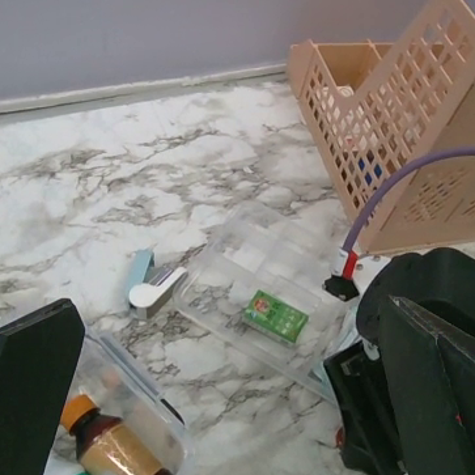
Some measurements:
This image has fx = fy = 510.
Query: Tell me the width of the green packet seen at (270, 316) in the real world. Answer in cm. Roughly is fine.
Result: 4
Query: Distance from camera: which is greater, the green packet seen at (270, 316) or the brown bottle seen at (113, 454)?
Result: green packet
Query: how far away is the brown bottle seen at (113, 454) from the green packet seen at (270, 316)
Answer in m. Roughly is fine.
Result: 0.19
